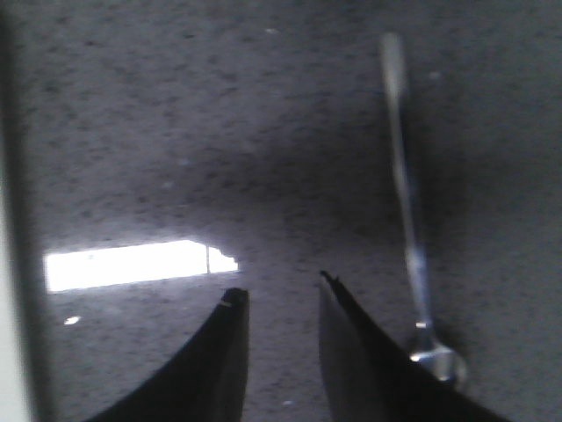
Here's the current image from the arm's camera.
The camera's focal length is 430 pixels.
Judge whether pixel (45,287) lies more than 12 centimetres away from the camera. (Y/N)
Y

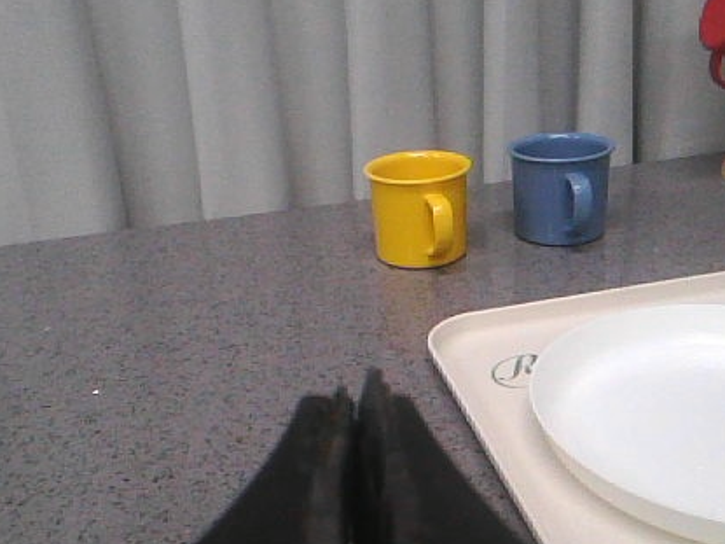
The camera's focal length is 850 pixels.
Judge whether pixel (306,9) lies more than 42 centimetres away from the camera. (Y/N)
Y

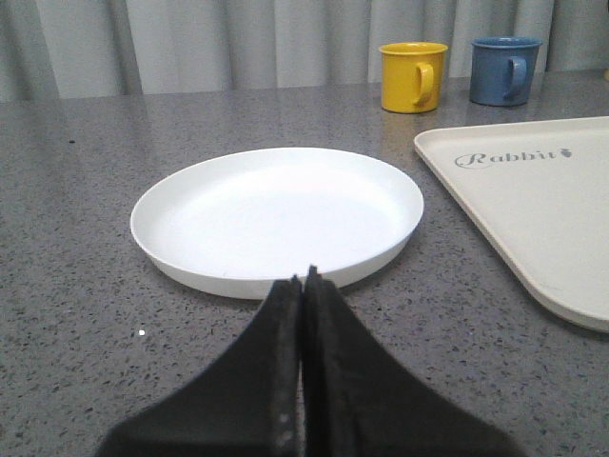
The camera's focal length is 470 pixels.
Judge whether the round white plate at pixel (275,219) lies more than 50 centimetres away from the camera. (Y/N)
N

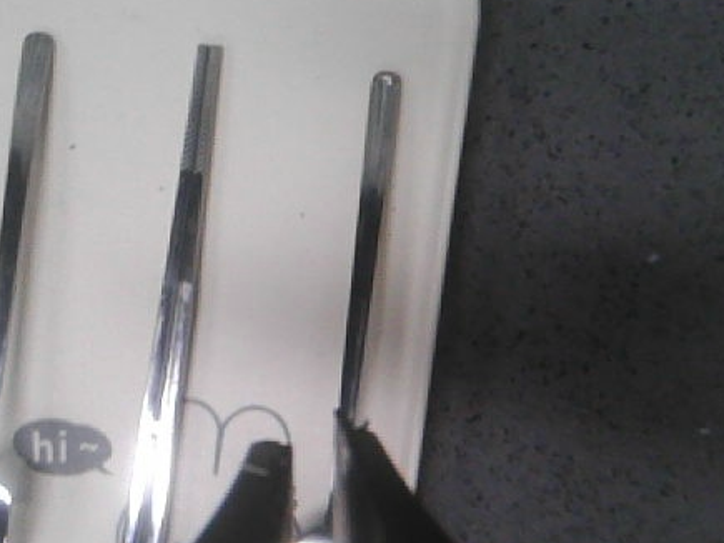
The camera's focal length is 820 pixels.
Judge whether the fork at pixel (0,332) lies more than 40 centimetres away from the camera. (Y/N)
N

